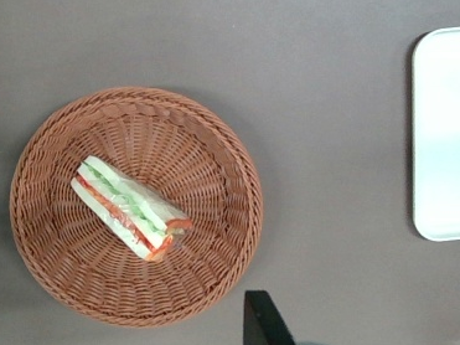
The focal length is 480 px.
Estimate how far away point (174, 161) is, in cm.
58.4
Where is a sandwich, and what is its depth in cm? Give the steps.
Pixel: (133, 211)
Opposite edges: (107, 226), (145, 186)
Size in pixels = sqrt((145 - 107)^2 + (226 - 186)^2) = 55 px
Physical size: about 6.1 cm
Depth = focal length * physical size / size in pixels = 480 * 6.1 / 55 = 53.2 cm
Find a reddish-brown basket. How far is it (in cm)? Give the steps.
Pixel: (155, 134)
Opposite edges: (10, 206), (262, 206)
Size in pixels = 262 - 10 = 252 px
Physical size: about 28.9 cm
Depth = focal length * physical size / size in pixels = 480 * 28.9 / 252 = 55.0 cm
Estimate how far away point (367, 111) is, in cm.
58.3
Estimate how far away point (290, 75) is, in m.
0.576
